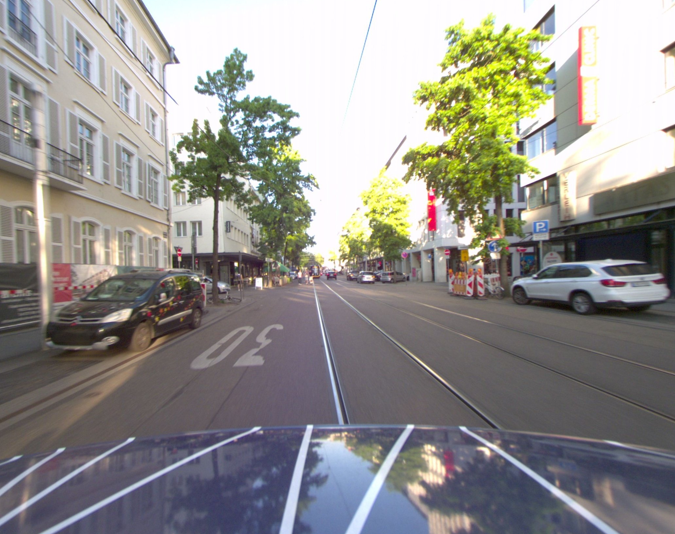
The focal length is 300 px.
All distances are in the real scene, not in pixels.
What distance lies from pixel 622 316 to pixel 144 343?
1394cm

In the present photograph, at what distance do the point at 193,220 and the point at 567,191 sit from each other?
29.9 metres

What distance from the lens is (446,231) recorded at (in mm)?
31929

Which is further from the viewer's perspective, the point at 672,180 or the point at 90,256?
the point at 672,180

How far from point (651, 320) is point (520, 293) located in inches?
160

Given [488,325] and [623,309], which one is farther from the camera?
[623,309]

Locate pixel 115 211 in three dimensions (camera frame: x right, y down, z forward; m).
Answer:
(-10.47, -2.61, 13.06)

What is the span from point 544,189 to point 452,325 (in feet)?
49.0

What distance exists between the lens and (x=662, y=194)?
12863 mm

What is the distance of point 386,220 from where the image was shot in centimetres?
3683

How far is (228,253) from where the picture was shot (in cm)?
2868

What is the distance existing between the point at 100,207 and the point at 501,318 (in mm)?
16351

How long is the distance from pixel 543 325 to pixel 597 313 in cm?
253

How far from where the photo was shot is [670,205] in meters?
12.7

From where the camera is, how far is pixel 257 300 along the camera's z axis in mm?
18449

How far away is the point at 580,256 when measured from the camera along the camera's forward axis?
16998 mm

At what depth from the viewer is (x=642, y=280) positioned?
964 cm

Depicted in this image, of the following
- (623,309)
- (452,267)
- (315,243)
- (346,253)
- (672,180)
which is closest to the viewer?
(623,309)

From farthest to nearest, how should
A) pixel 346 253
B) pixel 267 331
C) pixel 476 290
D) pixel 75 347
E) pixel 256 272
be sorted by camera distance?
pixel 346 253 > pixel 256 272 > pixel 476 290 > pixel 267 331 > pixel 75 347

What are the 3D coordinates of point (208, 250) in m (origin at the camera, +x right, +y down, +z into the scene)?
(-13.63, -1.72, 29.88)

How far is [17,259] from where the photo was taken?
856 centimetres

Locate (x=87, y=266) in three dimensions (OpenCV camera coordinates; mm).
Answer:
(-10449, -46, 11418)

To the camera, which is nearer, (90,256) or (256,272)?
(90,256)
